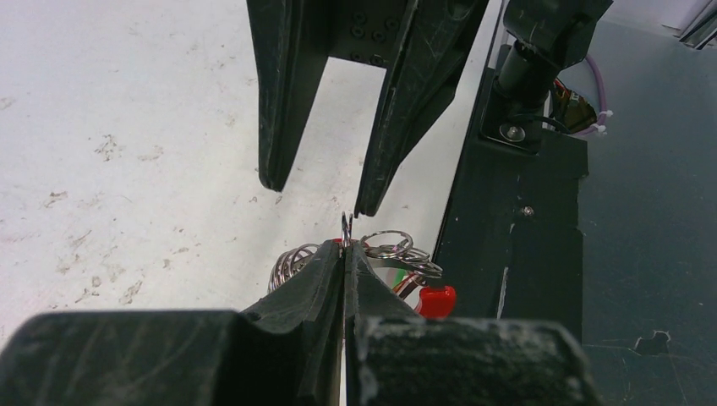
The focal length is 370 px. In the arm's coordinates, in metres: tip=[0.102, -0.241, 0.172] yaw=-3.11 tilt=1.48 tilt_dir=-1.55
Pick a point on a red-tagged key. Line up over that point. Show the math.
Red-tagged key: pixel (436, 299)
Spot straight below the gripper: (331, 347)
Offset right in the image ≈ 0.048 m
Offset up in the image ≈ -0.007 m, ignoring height (the point only appears above the landing spot because of the viewpoint)
Image right, in the arm's axes = (cos(yaw), sin(yaw)) = (cos(-3.11), sin(-3.11)) = (-1.000, -0.032)
Image up, in the arm's axes = (-sin(yaw), cos(yaw)) = (0.032, -1.000)
Move = offset right × image right + offset up × image up = 0.048 × (-1.000, -0.032) + (-0.007) × (0.032, -1.000) = (-0.048, 0.005) m
Target = tip + move = (0.102, -0.241) + (-0.048, 0.005) = (0.054, -0.236) m
Distance to move = √((-0.048)² + 0.005²) = 0.048 m
Lined up before moving (within 0.02 m)? 0.048 ≥ 0.02, so no
